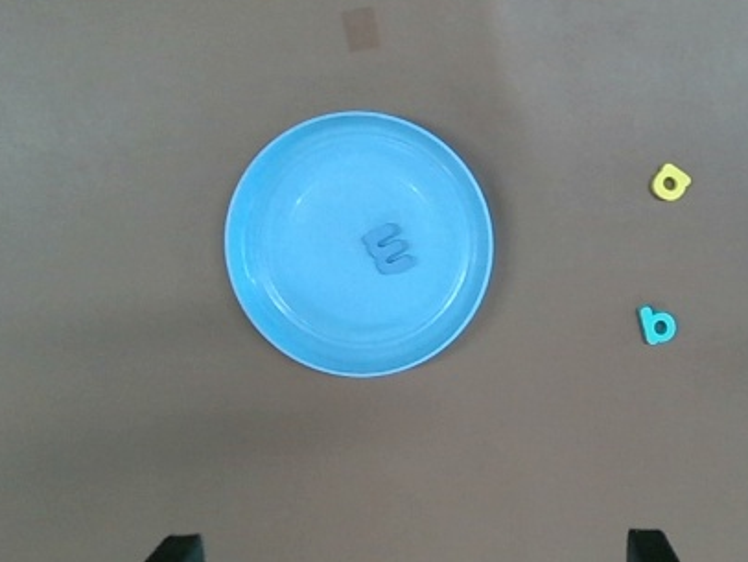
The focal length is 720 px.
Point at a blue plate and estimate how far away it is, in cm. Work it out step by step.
Position in the image: (358, 225)
Edge pixels: (225, 244), (492, 244)
Span in the image = 492 - 225 = 267 px
Physical span ~ 19.7 cm
Depth = focal length * physical span / span in the image = 720 * 19.7 / 267 = 53.1 cm
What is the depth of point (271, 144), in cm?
51.4
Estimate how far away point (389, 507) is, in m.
0.588
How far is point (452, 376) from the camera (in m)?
0.572
